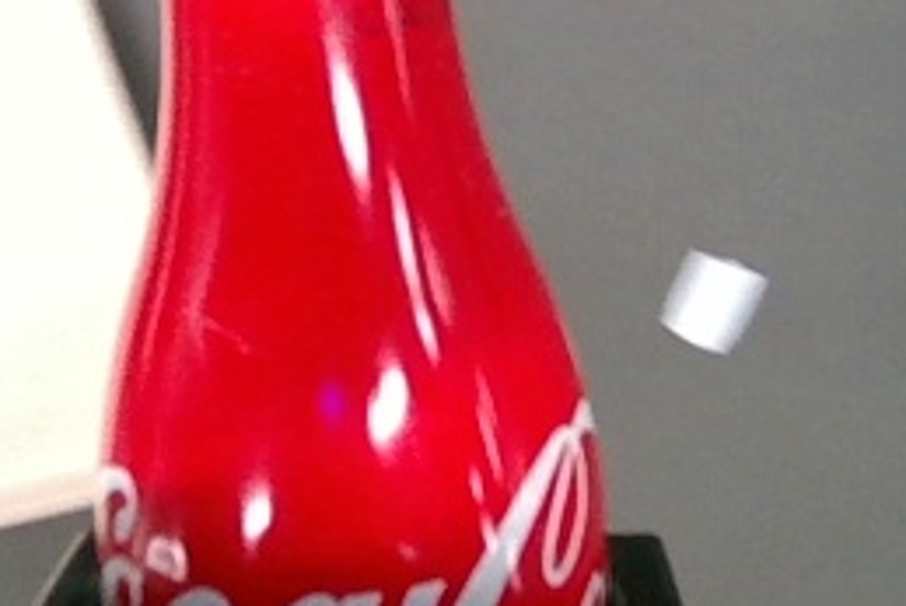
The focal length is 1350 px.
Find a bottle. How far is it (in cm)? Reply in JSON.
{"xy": [348, 502], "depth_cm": 11.5}
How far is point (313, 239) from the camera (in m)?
0.118
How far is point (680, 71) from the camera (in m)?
0.411
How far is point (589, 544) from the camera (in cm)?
12.9
